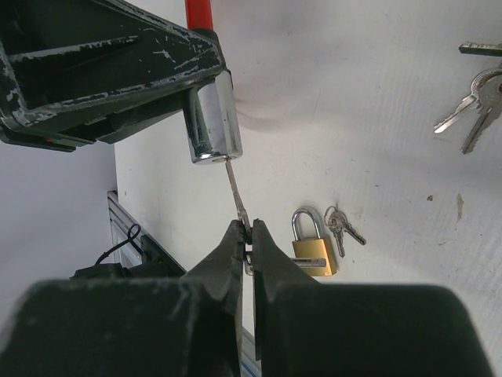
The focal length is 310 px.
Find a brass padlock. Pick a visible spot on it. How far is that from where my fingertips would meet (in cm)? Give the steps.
Where the fingertips would meet: pixel (249, 226), depth ≈ 14.9 cm
Brass padlock: pixel (312, 247), depth ≈ 25.6 cm
Ahead = object depth - fingertip depth = 25.6 - 14.9 = 10.7 cm
Right of the fingertips ≈ 5.2 cm
Down from the fingertips ≈ 3.0 cm
Total distance = √(ahead² + right² + down²) = √(10.7² + 5.2² + 3.0²) = 12.3 cm
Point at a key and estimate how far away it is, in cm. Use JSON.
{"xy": [469, 102], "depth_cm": 16.4}
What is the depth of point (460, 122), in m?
0.170
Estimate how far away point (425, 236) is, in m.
0.196
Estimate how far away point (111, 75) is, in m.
0.124
